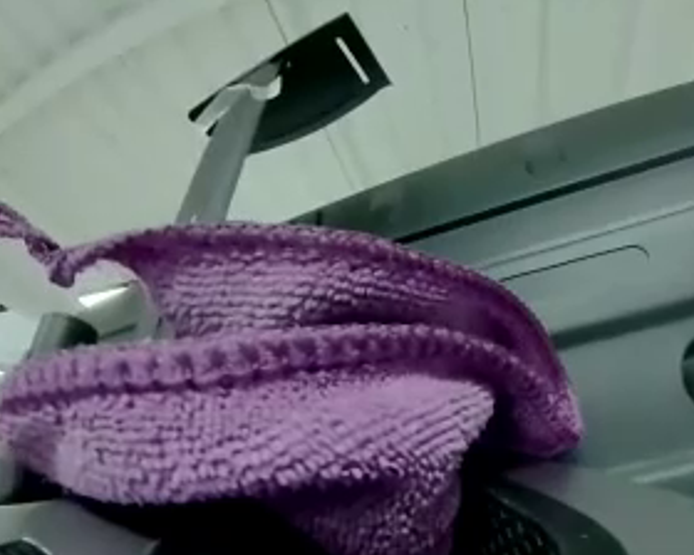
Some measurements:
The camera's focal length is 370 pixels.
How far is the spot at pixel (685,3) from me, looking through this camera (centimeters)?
93 cm

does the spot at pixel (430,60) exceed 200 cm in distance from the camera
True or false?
false

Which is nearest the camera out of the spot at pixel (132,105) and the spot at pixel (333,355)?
the spot at pixel (333,355)

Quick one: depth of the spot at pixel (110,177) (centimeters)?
198 cm

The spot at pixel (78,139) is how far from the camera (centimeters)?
174 cm

